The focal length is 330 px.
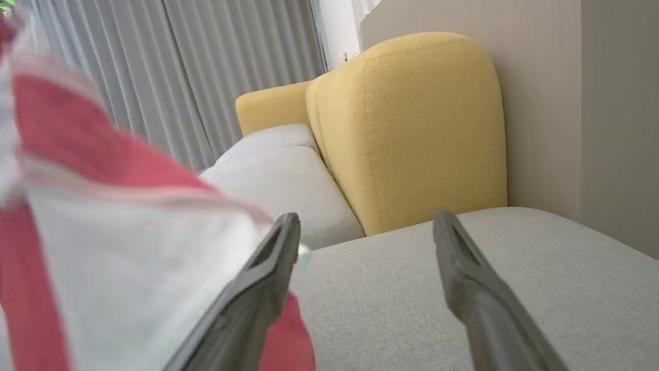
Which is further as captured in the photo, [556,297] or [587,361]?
[556,297]

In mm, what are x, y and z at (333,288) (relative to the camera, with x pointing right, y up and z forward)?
(5, -122, 408)

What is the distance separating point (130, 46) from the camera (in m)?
3.27

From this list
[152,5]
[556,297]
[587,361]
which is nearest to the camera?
[587,361]

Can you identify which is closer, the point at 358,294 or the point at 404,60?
the point at 358,294

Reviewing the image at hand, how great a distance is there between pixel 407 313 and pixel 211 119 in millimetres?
3509

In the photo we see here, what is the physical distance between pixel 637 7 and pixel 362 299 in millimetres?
496

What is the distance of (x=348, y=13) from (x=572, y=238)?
5.675 ft

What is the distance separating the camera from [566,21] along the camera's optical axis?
0.40m

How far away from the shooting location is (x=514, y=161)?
1.872 ft

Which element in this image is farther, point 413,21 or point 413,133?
point 413,21

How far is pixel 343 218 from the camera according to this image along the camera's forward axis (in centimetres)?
71.8

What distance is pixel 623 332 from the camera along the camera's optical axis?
246 millimetres

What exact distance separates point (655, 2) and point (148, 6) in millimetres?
3805

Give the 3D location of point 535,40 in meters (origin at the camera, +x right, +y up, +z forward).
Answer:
(0.305, 0.214, 0.461)

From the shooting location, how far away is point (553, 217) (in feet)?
1.51

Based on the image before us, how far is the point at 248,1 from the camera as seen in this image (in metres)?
3.23

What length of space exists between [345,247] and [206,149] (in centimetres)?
335.3

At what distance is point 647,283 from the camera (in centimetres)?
28.6

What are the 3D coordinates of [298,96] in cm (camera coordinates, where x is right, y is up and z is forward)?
(-23.5, 68.2, 259.8)

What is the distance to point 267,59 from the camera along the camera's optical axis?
3.40 meters

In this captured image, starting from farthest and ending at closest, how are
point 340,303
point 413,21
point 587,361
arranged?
point 413,21, point 340,303, point 587,361

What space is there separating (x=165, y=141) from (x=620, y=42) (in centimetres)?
373.8
